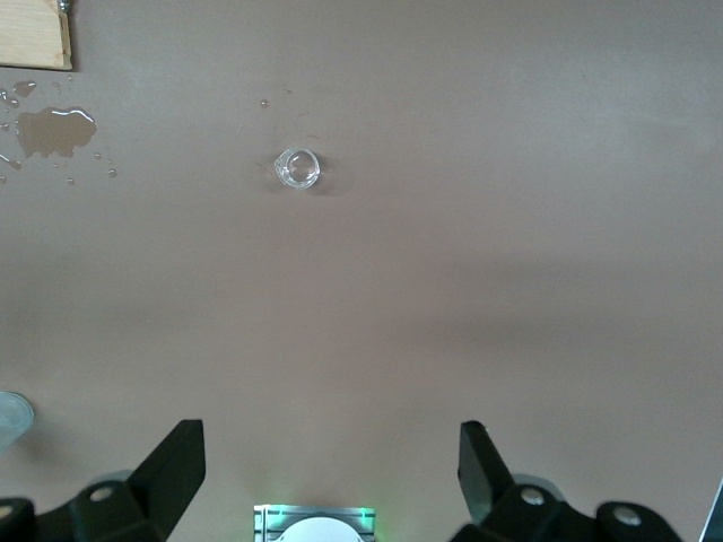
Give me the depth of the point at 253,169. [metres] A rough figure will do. About 0.56m.
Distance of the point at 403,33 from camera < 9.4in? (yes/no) no
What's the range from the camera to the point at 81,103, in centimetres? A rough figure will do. 53cm.
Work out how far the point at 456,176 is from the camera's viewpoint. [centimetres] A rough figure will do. The camera is 57cm from the point at 456,176.
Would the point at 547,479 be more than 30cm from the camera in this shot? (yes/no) yes
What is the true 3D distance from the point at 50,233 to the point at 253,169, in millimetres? 286mm
